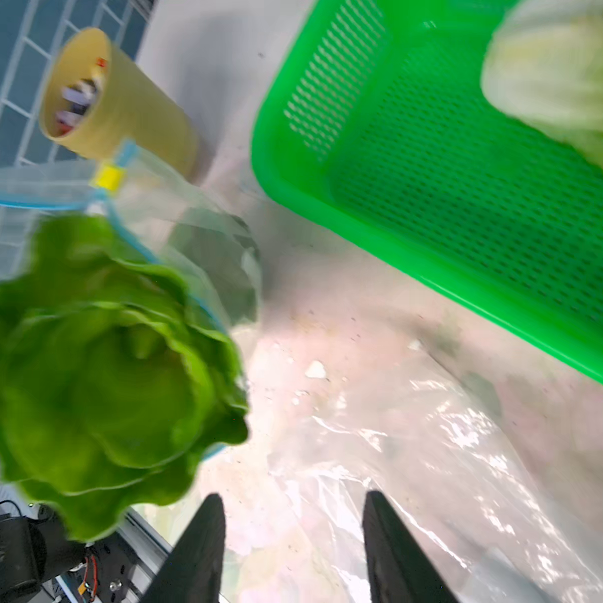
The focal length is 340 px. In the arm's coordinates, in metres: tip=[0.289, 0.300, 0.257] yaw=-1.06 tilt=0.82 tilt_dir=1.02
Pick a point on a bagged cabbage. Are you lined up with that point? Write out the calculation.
Bagged cabbage: pixel (101, 396)
Spot straight below the gripper: (409, 433)
Offset right in the image: about -0.101 m
Offset up in the image: about 0.027 m
Image right, in the arm's axes = (cos(yaw), sin(yaw)) = (cos(-1.06), sin(-1.06)) = (0.489, -0.872)
Image up, in the arm's axes = (-sin(yaw), cos(yaw)) = (0.872, 0.489)
Move = offset right * image right + offset up * image up = -0.101 * (0.489, -0.872) + 0.027 * (0.872, 0.489) = (-0.026, 0.101) m
Target = tip + move = (0.289, 0.300) + (-0.026, 0.101) = (0.263, 0.401) m
Length of the move = sqrt((-0.026)^2 + 0.101^2) = 0.104 m
Lined up (within 0.02 m)? 0.104 >= 0.02, so no
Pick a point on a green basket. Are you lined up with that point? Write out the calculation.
Green basket: pixel (386, 152)
Spot straight below the gripper: (409, 433)
Offset right in the image: about -0.003 m
Offset up in the image: about 0.255 m
Image right, in the arm's axes = (cos(yaw), sin(yaw)) = (cos(-1.06), sin(-1.06)) = (0.489, -0.872)
Image up, in the arm's axes = (-sin(yaw), cos(yaw)) = (0.872, 0.489)
Move = offset right * image right + offset up * image up = -0.003 * (0.489, -0.872) + 0.255 * (0.872, 0.489) = (0.221, 0.127) m
Target = tip + move = (0.289, 0.300) + (0.221, 0.127) = (0.510, 0.427) m
Length of the move = sqrt(0.221^2 + 0.127^2) = 0.255 m
Lined up (within 0.02 m)? 0.255 >= 0.02, so no
